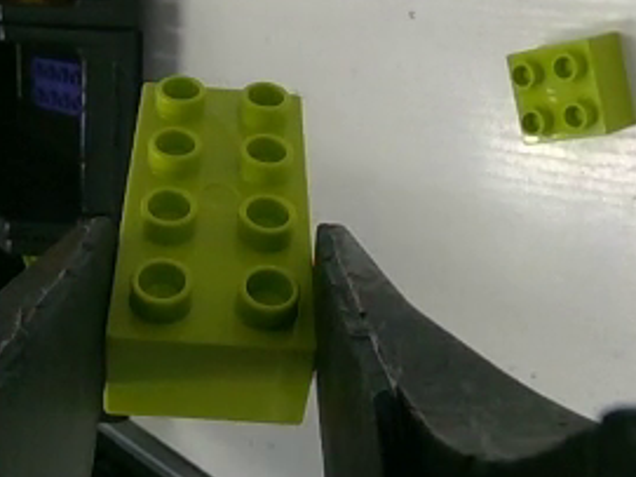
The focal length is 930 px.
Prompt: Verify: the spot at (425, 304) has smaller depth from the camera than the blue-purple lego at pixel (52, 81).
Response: Yes

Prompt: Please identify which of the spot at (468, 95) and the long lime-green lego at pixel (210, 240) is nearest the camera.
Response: The long lime-green lego at pixel (210, 240)

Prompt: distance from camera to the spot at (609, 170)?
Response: 12.6 inches

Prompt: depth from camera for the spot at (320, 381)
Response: 5.2 inches

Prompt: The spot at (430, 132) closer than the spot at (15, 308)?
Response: No

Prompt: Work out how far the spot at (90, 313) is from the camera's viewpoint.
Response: 4.9 inches

